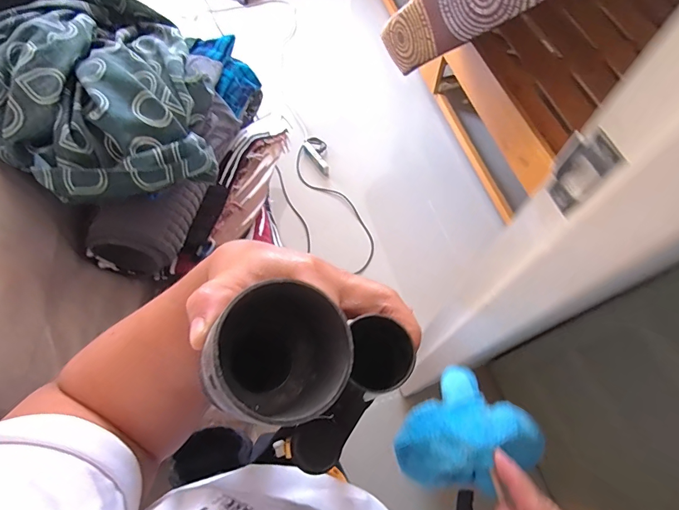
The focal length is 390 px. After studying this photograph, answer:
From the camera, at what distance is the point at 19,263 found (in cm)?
60.4

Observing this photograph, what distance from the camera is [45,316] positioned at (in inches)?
23.98

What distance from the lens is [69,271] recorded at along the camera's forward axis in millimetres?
703

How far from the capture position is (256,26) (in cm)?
173.5

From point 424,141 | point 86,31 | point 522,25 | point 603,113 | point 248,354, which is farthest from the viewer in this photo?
point 424,141

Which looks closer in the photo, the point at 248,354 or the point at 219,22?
the point at 248,354

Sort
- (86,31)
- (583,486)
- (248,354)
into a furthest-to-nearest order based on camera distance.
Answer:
1. (583,486)
2. (86,31)
3. (248,354)

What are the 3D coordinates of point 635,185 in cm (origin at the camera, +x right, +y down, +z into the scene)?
(17.3, -4.1, 22.6)

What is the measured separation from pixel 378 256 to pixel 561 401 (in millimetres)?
908

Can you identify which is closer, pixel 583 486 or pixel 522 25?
pixel 583 486

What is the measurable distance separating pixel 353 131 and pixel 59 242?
1346mm

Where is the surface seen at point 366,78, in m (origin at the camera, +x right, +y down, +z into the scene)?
(0.125, -0.799, 1.765)

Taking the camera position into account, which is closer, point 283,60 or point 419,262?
point 419,262

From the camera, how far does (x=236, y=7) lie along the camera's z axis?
1.767 m

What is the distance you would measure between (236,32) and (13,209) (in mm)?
1481

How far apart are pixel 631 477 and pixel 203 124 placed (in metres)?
1.034

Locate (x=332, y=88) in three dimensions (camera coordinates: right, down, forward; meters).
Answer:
(-0.031, -0.756, 1.766)

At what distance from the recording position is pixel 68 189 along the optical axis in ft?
1.727

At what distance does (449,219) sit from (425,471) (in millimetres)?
1304

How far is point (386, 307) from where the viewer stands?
0.206 m

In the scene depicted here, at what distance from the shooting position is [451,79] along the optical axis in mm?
1435

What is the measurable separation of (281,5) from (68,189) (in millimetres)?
1575

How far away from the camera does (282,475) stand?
0.345 meters
